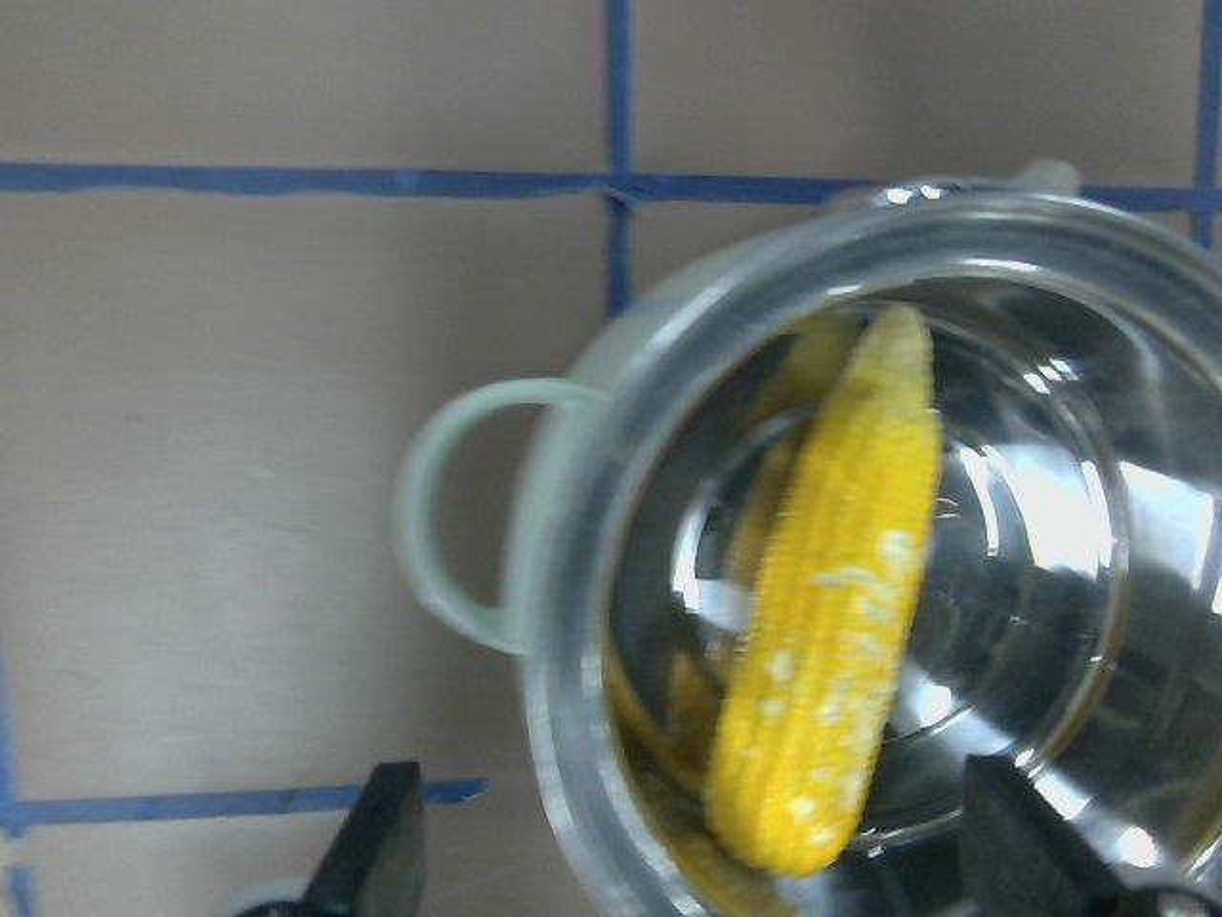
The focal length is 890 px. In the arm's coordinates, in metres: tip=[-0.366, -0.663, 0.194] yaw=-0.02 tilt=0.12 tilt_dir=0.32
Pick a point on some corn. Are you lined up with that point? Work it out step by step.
Corn: at (837, 581)
Going straight down, the gripper lands at: (593, 570)
Gap right in the image ≈ 0.065 m
Gap up in the image ≈ 0.013 m
Image right, in the arm's axes = (cos(yaw), sin(yaw)) = (cos(-0.02), sin(-0.02)) = (1.000, -0.020)
Image up, in the arm's axes = (-sin(yaw), cos(yaw)) = (0.020, 1.000)
Move = gap right × image right + gap up × image up = 0.065 × (1.000, -0.020) + 0.013 × (0.020, 1.000) = (0.065, 0.012) m
New position = tip + move = (-0.366, -0.663) + (0.065, 0.012) = (-0.301, -0.651) m
Distance to move = √(0.065² + 0.012²) = 0.066 m
Lined up (within 0.02 m)? 0.066 ≥ 0.02, so no
